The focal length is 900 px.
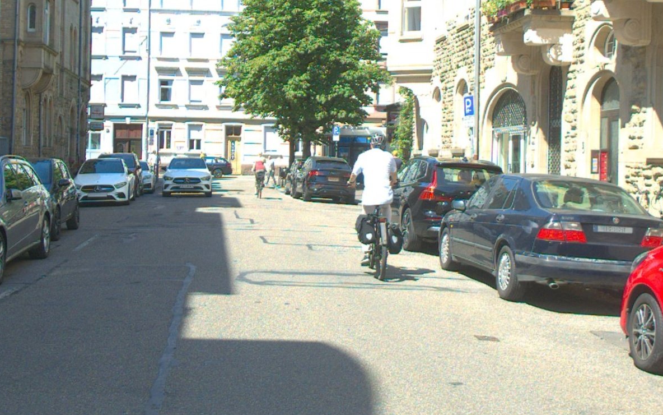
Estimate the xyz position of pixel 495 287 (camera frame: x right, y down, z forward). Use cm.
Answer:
(205, 95, 1163)

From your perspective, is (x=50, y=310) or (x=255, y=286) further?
(x=255, y=286)

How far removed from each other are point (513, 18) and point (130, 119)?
5329 centimetres

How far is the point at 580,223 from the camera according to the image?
9.97 m

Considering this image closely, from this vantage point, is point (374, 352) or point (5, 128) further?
point (5, 128)

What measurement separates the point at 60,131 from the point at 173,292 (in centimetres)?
3533

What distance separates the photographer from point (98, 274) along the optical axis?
11546mm

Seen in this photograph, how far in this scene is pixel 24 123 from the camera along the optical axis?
35.5 meters

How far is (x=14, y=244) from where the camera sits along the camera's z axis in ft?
36.7

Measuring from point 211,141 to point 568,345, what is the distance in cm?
6411

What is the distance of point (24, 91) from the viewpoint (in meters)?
33.9

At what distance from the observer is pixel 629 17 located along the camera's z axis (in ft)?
52.9

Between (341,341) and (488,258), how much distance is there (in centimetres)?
445

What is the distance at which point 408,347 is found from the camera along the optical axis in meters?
7.56

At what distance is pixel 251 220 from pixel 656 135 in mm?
9457

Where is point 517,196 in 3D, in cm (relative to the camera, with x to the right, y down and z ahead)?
(220, -14, 1098)

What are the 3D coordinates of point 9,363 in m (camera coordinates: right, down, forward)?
(-2.37, 1.10, 6.57)

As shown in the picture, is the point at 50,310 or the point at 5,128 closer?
the point at 50,310

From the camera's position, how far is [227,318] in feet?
27.8

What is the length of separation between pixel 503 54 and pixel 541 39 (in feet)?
7.46

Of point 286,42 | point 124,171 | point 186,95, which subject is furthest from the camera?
point 186,95

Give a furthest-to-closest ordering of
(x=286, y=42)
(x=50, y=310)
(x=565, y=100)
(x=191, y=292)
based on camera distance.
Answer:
(x=286, y=42) > (x=565, y=100) > (x=191, y=292) > (x=50, y=310)

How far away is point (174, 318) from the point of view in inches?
329
